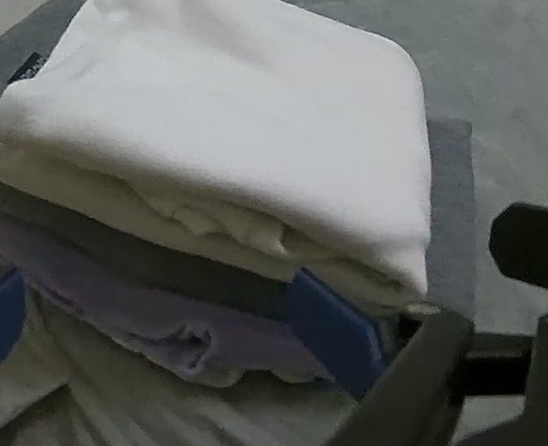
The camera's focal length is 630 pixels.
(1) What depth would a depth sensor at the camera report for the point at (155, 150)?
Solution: Around 8.5 inches
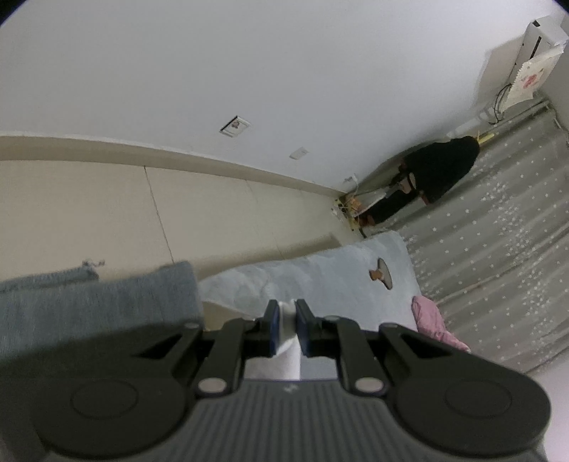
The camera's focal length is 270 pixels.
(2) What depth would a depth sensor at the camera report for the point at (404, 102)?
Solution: Around 49.7 inches
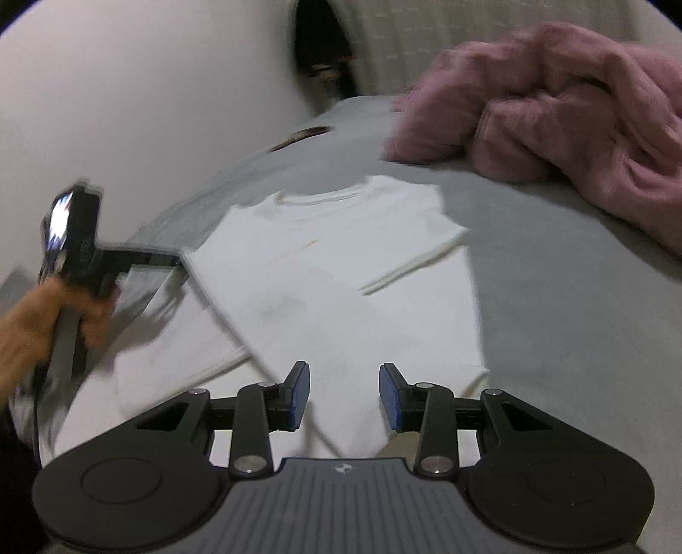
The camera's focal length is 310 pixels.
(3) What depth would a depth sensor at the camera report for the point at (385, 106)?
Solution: Around 44.3 inches
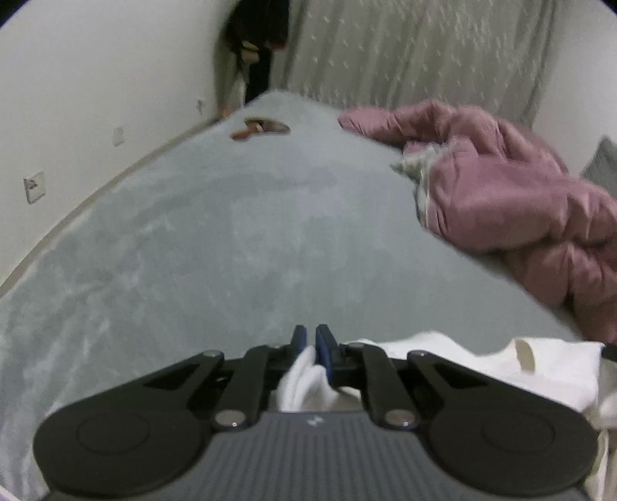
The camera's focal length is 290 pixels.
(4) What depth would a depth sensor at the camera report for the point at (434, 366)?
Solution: Around 3.2 inches
